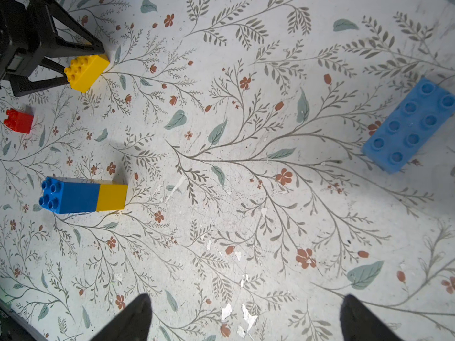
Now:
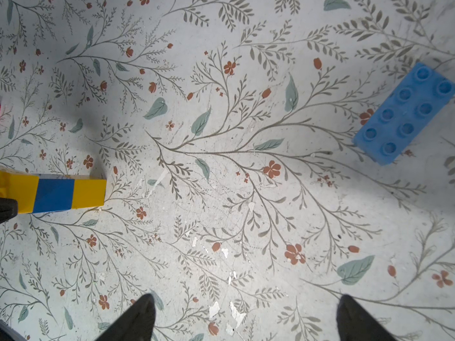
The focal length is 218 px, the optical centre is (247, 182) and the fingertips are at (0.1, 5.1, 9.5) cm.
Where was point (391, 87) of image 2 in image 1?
[397, 100]
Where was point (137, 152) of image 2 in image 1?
[157, 160]
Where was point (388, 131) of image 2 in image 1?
[395, 141]
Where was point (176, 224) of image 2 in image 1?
[191, 228]
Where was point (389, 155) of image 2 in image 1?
[396, 164]
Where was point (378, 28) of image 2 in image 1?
[385, 47]
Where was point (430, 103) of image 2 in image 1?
[435, 115]
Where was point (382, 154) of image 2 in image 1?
[389, 162]
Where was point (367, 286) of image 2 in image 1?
[377, 291]
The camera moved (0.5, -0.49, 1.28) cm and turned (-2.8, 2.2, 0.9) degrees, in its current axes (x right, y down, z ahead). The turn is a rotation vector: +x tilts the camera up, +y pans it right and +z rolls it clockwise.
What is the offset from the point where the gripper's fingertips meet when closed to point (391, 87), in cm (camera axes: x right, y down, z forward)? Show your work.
Match in image 1: (397, 100)
Lens distortion: small
Corrected for the turn = (397, 100) rotated by (2.8, -2.2, -0.9) degrees = (386, 88)
Parallax in x = 386 − 391 = -5 px, too small to triangulate
Estimated depth ≈ 17.7 cm
Right of the camera ≈ 11.7 cm
Down from the camera ≈ -7.2 cm
Offset = (right, down, depth) − fingertips = (11.7, -7.2, 17.7) − (0.1, 5.1, 9.5) = (11.6, -12.3, 8.2) cm
Would closing now pinch that exact spot? no
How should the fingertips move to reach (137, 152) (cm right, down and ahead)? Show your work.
Match in image 1: (157, 160)
Lens distortion: small
Corrected for the turn = (157, 160) rotated by (2.8, -2.2, -0.9) degrees = (146, 150)
Parallax in x = 146 − 137 = 9 px, too small to triangulate
Estimated depth ≈ 25.9 cm
Right of the camera ≈ -13.1 cm
Down from the camera ≈ -3.3 cm
Offset = (right, down, depth) − fingertips = (-13.1, -3.3, 25.9) − (0.1, 5.1, 9.5) = (-13.2, -8.4, 16.4) cm
Would closing now pinch that exact spot? no
